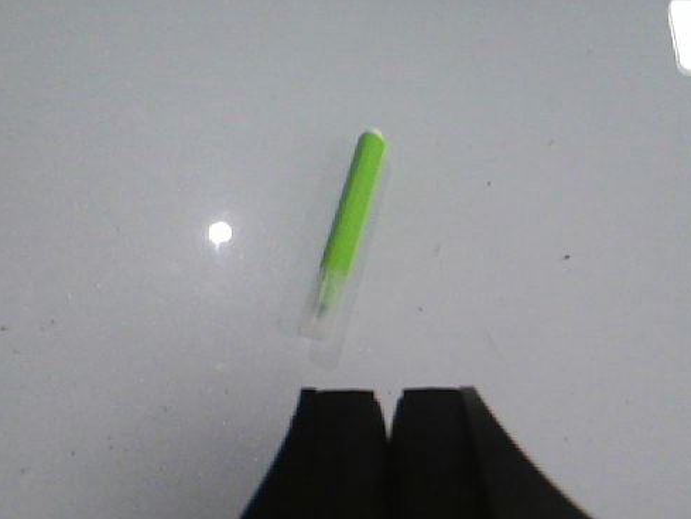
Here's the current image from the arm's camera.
<question>What's the distance between point [216, 55] and point [684, 167]? (in inches) No need to be exact. Leave out the unit.</question>
<answer>12</answer>
<question>Could you tell me how far apart point [386, 94] and point [50, 102] really are? (in inches) No need to be exact. Leave out the unit.</question>
<answer>8</answer>
<question>What's the depth to point [667, 21]? (in inches) No need to be exact. Leave out the unit.</question>
<answer>18</answer>
<question>whether point [578, 439] is farther from the viewer than point [50, 102]</question>
<answer>nope</answer>
<question>Give me the range from the camera to point [216, 55]. (in inches) No need to be exact. Leave out the unit.</question>
<answer>18</answer>
<question>In three-dimensional space, how far apart are point [578, 439] and point [667, 21]? (in inches) No need to be exact. Leave out the unit.</question>
<answer>12</answer>
<question>How far off is point [170, 242] from whoever took this picture? (in inches) No need to be exact. Leave out the unit.</question>
<answer>15</answer>
